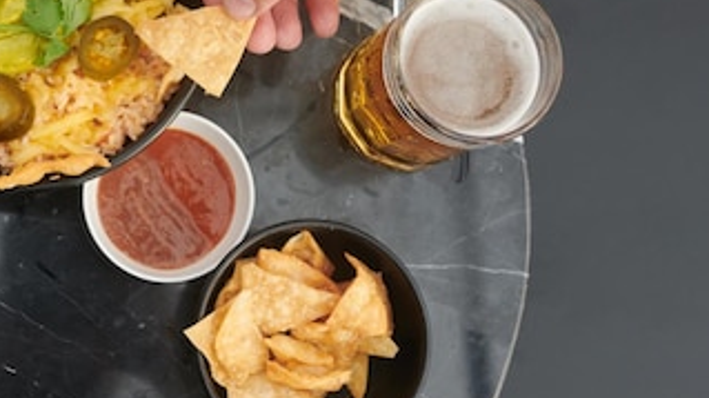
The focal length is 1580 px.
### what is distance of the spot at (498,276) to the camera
98.0 centimeters

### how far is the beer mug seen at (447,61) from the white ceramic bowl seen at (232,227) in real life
16.2 centimeters

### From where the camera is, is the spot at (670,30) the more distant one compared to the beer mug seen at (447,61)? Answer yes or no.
yes

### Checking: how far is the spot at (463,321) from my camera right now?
97.2 centimeters

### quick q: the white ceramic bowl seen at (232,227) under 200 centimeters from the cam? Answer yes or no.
yes

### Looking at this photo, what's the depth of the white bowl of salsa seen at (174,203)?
96.1 centimeters

